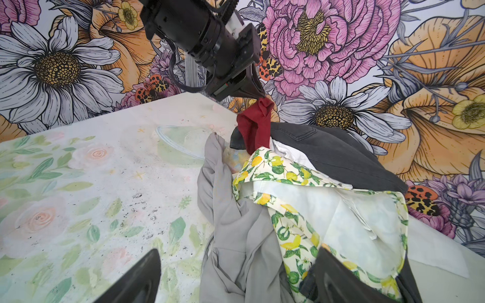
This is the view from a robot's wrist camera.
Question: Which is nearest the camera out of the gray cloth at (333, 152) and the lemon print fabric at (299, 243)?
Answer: The lemon print fabric

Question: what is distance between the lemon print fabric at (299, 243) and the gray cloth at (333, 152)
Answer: 8.5 inches

